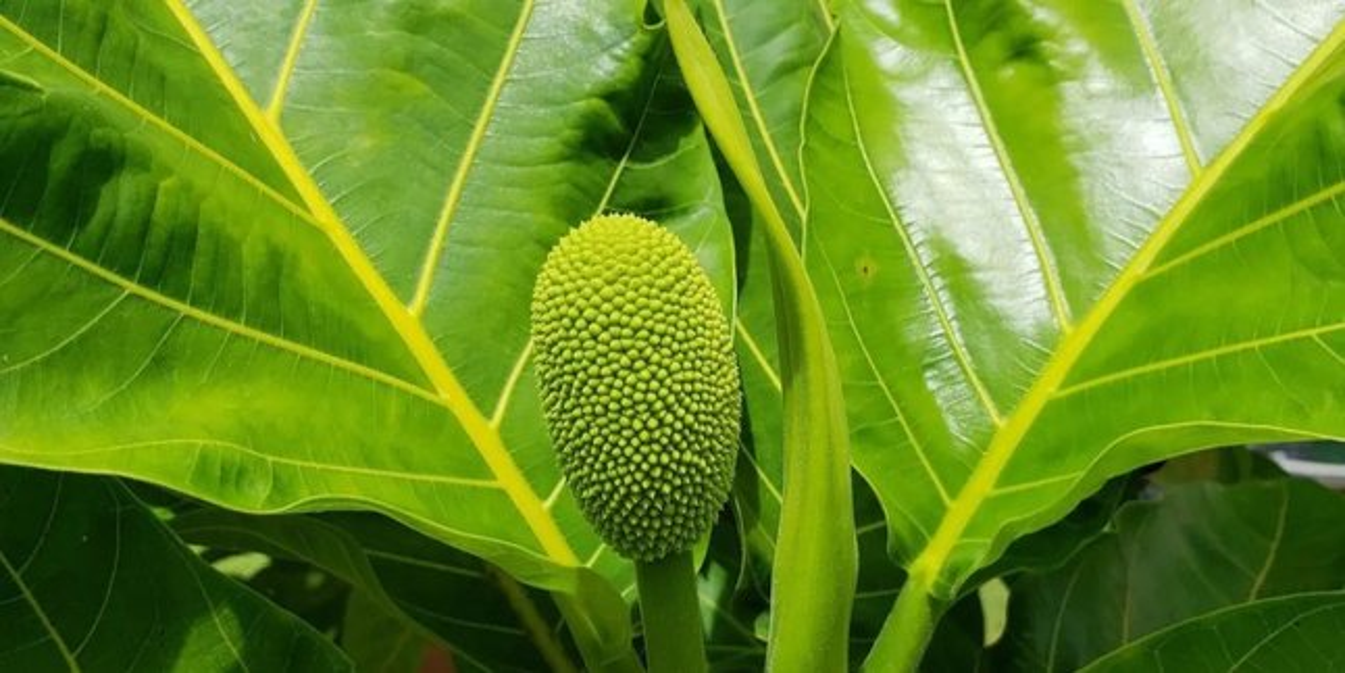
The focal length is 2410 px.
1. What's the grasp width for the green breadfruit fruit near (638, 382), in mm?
About 51 mm.
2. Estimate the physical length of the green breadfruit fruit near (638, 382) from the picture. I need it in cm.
About 9.0 cm.
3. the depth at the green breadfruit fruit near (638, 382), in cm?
About 62.7 cm.
